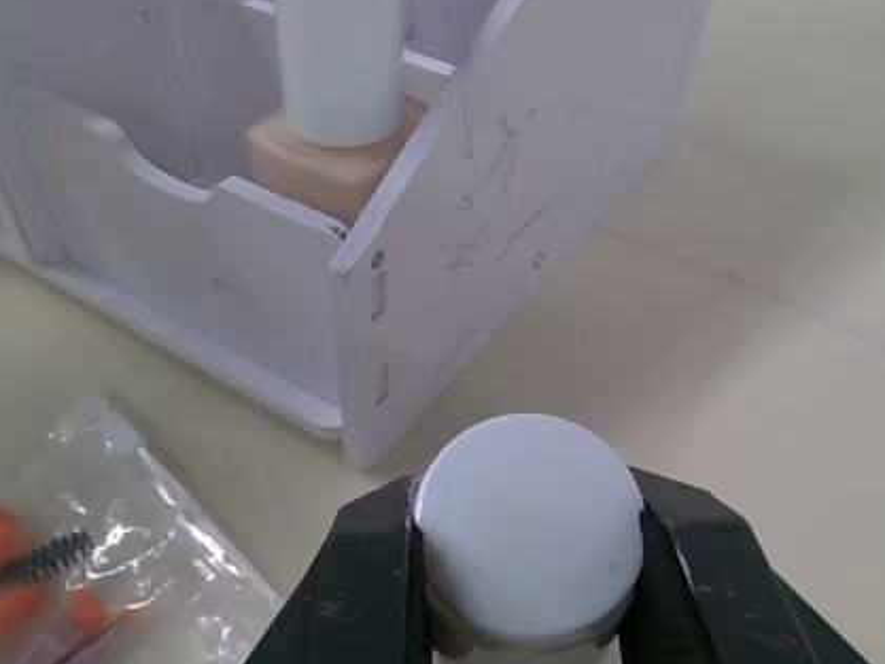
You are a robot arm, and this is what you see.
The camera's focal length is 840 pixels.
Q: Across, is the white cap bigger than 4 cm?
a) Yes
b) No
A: b)
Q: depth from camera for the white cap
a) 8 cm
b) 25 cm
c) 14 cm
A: a)
